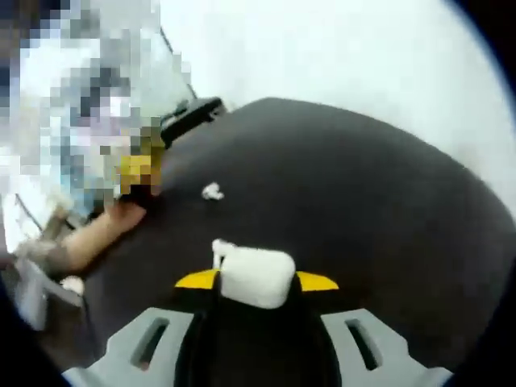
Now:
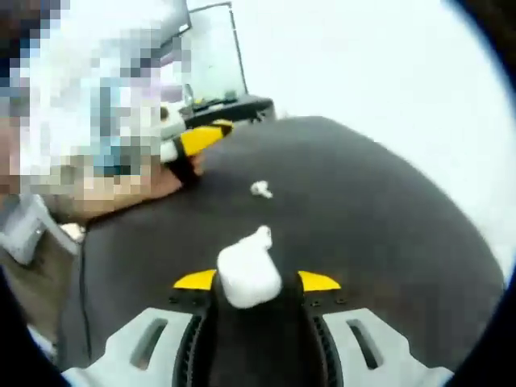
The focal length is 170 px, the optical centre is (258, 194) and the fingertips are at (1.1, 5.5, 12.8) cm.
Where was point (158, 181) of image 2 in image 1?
[122, 214]
